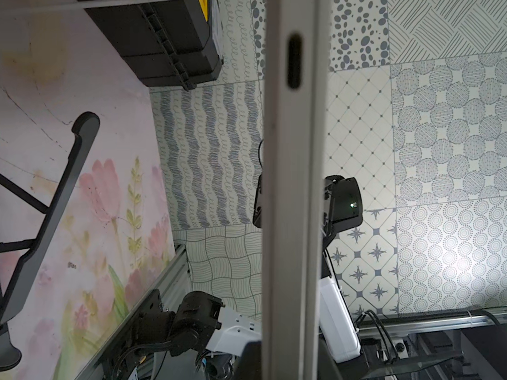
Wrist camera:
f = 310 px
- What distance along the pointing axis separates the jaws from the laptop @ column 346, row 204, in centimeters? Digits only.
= 35.0
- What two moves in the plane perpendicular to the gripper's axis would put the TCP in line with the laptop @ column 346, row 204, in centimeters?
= right 9.4, down 15.3
